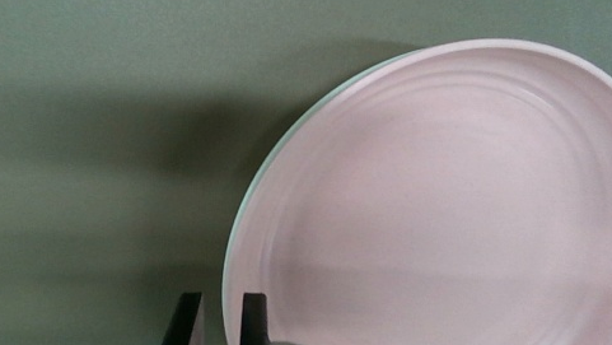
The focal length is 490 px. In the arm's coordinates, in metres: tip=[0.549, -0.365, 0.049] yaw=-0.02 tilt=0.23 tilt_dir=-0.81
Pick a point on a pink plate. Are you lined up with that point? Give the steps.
Pink plate: pixel (448, 225)
Spot straight below the gripper: (209, 247)
Error right in the image ~ 0.111 m
Error up in the image ~ 0.001 m
Image right, in the arm's axes = (cos(yaw), sin(yaw)) = (cos(-0.02), sin(-0.02)) = (1.000, -0.020)
Image up, in the arm's axes = (-sin(yaw), cos(yaw)) = (0.020, 1.000)
Move = error right * image right + error up * image up = 0.111 * (1.000, -0.020) + 0.001 * (0.020, 1.000) = (0.111, -0.001) m
Goal = tip + move = (0.549, -0.365) + (0.111, -0.001) = (0.660, -0.366) m
Distance to move = sqrt(0.111**2 + (-0.001)**2) = 0.111 m
Lined up (within 0.02 m)? 0.111 >= 0.02, so no
